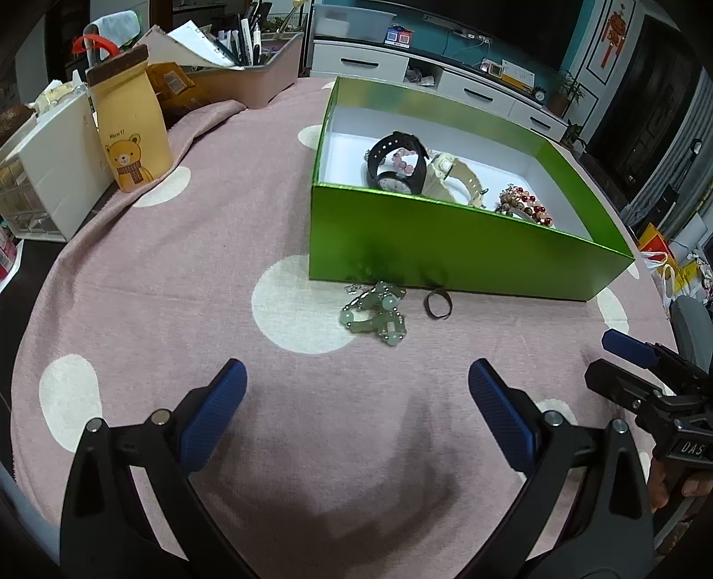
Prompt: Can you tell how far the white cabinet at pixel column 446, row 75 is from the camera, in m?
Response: 1.354

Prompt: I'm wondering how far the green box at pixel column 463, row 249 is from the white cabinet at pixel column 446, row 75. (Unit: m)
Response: 1.881

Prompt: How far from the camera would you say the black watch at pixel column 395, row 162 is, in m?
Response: 0.262

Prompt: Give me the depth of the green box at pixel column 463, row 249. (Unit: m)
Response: 0.148

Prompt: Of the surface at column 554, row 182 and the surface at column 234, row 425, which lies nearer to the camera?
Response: surface at column 234, row 425

